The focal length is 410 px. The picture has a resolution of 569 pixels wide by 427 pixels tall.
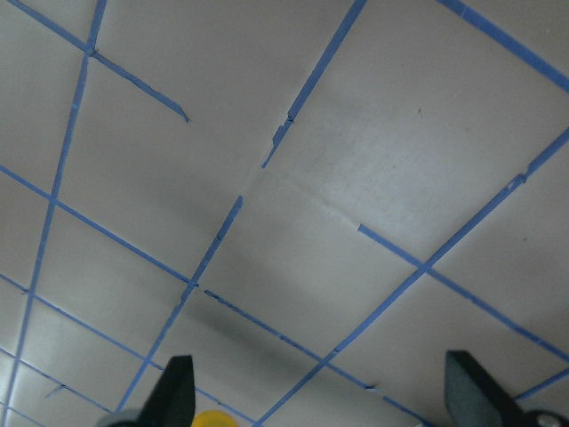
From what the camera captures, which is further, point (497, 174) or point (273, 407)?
point (273, 407)

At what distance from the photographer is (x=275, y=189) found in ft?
1.665

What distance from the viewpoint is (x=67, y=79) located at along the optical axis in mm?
498

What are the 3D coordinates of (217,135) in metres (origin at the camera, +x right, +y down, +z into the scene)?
(-0.086, -0.089, 0.490)

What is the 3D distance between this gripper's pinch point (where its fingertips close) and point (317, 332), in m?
0.466

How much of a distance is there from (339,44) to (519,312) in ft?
1.291

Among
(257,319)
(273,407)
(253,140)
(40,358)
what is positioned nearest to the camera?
(253,140)

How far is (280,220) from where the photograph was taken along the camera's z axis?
528 mm

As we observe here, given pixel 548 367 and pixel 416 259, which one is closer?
pixel 416 259

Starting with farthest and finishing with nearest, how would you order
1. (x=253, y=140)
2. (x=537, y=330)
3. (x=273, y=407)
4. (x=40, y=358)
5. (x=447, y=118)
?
(x=40, y=358) → (x=273, y=407) → (x=537, y=330) → (x=253, y=140) → (x=447, y=118)

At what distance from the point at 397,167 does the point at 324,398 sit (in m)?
0.427

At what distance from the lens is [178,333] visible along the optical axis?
2.247 feet

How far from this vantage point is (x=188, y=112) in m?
0.484

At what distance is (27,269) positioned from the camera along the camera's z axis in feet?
2.284

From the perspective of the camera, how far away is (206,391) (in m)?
0.750

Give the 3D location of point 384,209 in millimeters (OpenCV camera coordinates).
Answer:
(113, -2, 488)

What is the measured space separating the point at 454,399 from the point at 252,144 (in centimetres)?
38.8

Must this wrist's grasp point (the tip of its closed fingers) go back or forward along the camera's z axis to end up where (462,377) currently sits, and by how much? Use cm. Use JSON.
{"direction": "back", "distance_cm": 2.8}

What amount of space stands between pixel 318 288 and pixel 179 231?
0.210 meters

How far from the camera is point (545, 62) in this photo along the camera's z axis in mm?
376

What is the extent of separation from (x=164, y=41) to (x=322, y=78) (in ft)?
0.583

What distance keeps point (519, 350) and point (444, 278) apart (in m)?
0.150

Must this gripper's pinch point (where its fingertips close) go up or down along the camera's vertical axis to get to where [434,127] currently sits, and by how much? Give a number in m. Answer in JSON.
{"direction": "up", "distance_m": 0.147}

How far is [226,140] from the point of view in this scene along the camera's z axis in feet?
1.609

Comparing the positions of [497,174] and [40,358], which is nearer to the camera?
[497,174]

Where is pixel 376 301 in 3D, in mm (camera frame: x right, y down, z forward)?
(118, 123, 558)

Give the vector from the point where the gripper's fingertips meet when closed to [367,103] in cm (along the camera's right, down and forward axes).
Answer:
(7.1, -17.3, 27.2)
